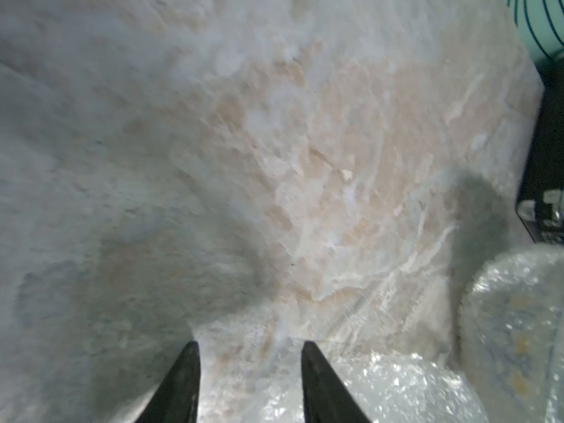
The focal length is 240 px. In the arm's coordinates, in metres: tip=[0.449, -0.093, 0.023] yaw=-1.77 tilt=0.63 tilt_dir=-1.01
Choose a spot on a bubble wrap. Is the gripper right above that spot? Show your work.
Bubble wrap: pixel (525, 312)
Spot straight below the gripper: (236, 331)
Offset right in the image ≈ 0.188 m
Offset up in the image ≈ -0.014 m (as if seen from straight overhead; perspective puts the point's pixel above the landing spot)
Image right, in the arm's axes = (cos(yaw), sin(yaw)) = (cos(-1.77), sin(-1.77)) = (-0.198, -0.980)
Image up, in the arm's axes = (-sin(yaw), cos(yaw)) = (0.980, -0.198)
Move = offset right · image right + offset up · image up = 0.188 · (-0.198, -0.980) + (-0.014) · (0.980, -0.198) = (-0.051, -0.181) m
Target = tip + move = (0.449, -0.093) + (-0.051, -0.181) = (0.398, -0.274) m
Length of the move = √((-0.051)² + (-0.181)²) = 0.188 m
Lined up (within 0.02 m)? 0.188 ≥ 0.02, so no
